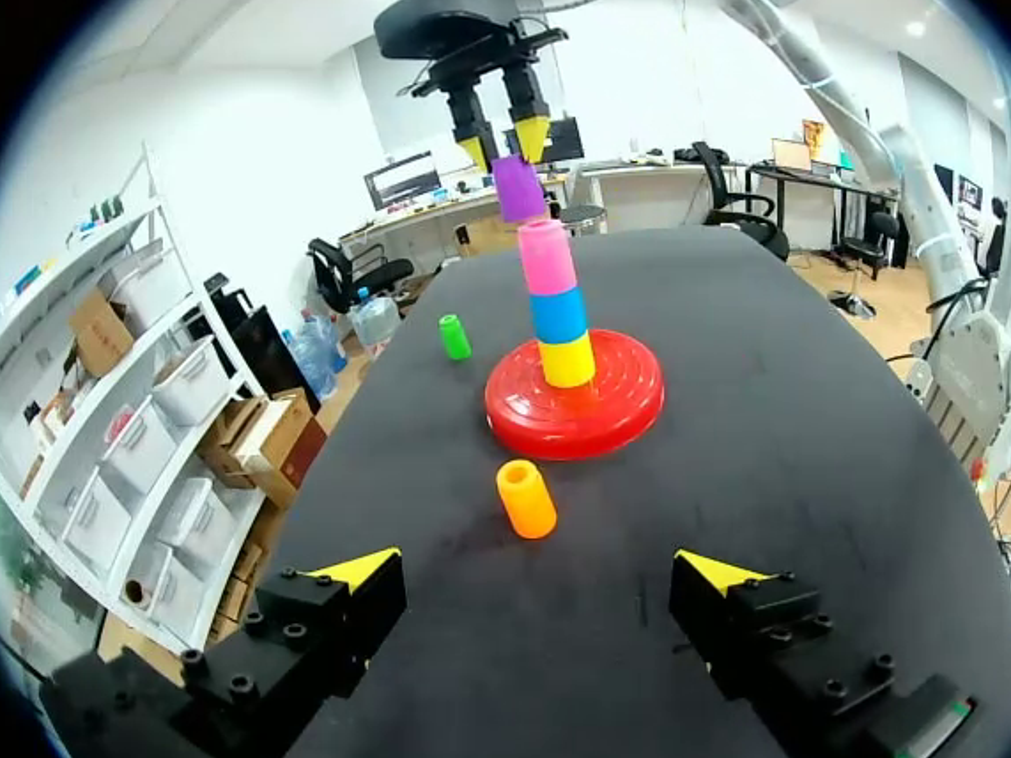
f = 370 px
In top-left-origin pixel coordinates, would checking whether the y of the yellow cylinder @ (569, 362) is below the y of the untouched orange cylinder @ (521, 489) numerically return true?
yes
Ranking the objects by how close they appear to the image's bottom edge, closest first, does the pink cylinder @ (546, 245) rank above the untouched orange cylinder @ (521, 489)?
no
